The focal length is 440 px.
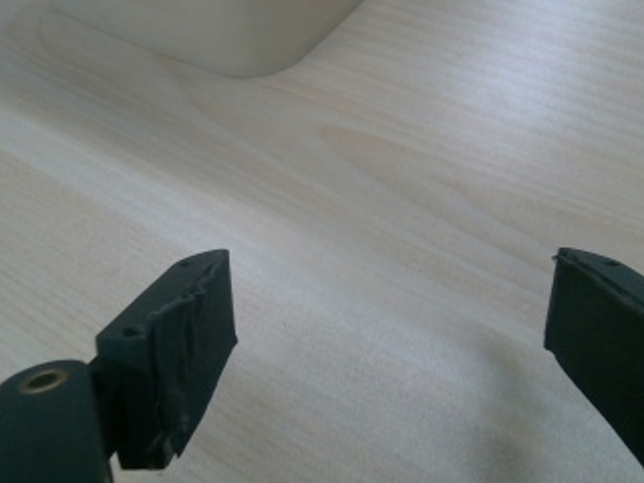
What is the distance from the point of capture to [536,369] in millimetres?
113

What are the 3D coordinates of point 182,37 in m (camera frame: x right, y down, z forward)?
(-0.055, -0.081, 0.175)

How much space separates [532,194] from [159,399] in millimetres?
127

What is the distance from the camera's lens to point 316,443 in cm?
10.8

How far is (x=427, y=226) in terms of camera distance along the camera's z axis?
13.8cm

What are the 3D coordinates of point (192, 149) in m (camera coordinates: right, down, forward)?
(-0.047, -0.033, 0.162)

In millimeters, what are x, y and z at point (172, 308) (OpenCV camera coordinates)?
(-24, 11, 72)

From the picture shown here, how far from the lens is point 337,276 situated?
13.2cm

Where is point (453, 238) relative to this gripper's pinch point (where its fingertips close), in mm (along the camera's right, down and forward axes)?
(26, -10, 24)

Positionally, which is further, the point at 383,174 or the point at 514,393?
the point at 383,174

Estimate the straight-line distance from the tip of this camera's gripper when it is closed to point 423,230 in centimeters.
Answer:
3.3

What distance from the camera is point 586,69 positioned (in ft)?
0.565

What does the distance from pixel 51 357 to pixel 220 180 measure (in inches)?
2.86

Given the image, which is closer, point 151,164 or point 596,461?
point 596,461

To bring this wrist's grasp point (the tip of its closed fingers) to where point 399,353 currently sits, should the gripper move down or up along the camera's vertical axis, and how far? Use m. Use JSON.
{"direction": "down", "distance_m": 0.022}

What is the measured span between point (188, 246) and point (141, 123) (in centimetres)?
6.1

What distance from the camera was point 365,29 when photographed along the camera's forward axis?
0.635 feet

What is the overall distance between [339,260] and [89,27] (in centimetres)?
16.8

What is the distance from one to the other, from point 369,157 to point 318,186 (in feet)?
0.070

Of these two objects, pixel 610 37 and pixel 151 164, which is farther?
pixel 610 37

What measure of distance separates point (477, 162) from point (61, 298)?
5.54 inches

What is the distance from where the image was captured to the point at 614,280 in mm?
74

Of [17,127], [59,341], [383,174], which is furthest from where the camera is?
[17,127]

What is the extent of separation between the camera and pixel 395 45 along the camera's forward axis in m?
0.187

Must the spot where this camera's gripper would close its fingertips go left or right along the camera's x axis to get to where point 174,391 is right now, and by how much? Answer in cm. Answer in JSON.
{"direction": "left", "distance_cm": 3.9}

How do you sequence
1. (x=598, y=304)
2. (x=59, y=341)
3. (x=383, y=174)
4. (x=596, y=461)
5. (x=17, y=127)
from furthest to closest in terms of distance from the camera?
(x=17, y=127) → (x=383, y=174) → (x=59, y=341) → (x=596, y=461) → (x=598, y=304)

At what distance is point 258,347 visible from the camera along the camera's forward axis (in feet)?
0.401
